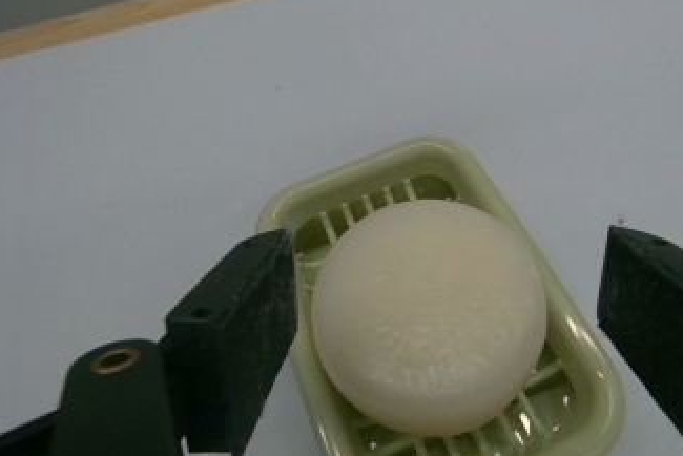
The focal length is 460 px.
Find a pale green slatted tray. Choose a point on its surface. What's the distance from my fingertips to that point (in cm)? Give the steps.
Where the fingertips would meet: at (440, 261), depth ≈ 11.4 cm
Pale green slatted tray: at (553, 431), depth ≈ 13.1 cm
Forward = object depth − fingertip depth = 13.1 − 11.4 = 1.7 cm
Right of the fingertips ≈ 3.4 cm
Down from the fingertips ≈ 5.0 cm
Total distance = √(forward² + right² + down²) = √(1.7² + 3.4² + 5.0²) = 6.3 cm
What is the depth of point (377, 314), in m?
0.119
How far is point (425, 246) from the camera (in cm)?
12.8
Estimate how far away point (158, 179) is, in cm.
21.7
